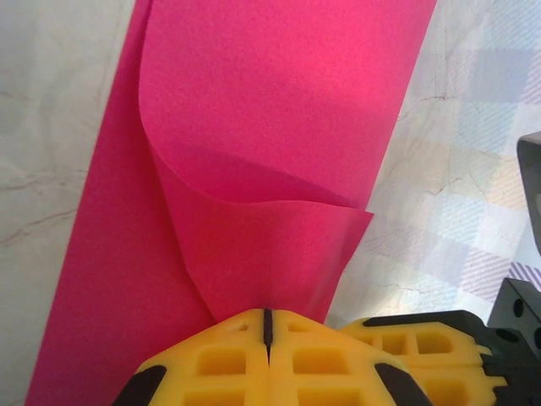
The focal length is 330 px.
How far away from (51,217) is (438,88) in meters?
0.149

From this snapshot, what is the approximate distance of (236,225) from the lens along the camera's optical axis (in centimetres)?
7.7

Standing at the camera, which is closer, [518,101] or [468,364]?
[468,364]

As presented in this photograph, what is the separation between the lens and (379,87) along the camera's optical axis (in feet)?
0.341

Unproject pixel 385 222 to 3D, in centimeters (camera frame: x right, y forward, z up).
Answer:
(5.1, 14.1, -0.8)

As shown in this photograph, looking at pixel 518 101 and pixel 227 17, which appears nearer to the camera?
pixel 227 17

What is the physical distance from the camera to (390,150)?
0.126 meters

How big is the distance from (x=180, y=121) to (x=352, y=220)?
7.1 centimetres

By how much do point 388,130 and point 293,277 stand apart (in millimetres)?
61

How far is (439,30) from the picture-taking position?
12.6cm

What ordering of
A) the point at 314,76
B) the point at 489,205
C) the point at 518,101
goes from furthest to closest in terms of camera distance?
the point at 489,205, the point at 518,101, the point at 314,76

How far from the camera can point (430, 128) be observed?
0.147 m

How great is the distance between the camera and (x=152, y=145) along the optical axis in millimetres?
60

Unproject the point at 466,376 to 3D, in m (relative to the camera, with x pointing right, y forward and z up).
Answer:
(0.055, 0.090, -0.047)

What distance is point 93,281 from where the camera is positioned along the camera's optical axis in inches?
2.36

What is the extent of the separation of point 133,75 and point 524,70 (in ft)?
0.925

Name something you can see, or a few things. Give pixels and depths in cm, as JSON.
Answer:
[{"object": "paper", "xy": [279, 101], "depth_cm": 7.8}]

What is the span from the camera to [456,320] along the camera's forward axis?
0.111 meters
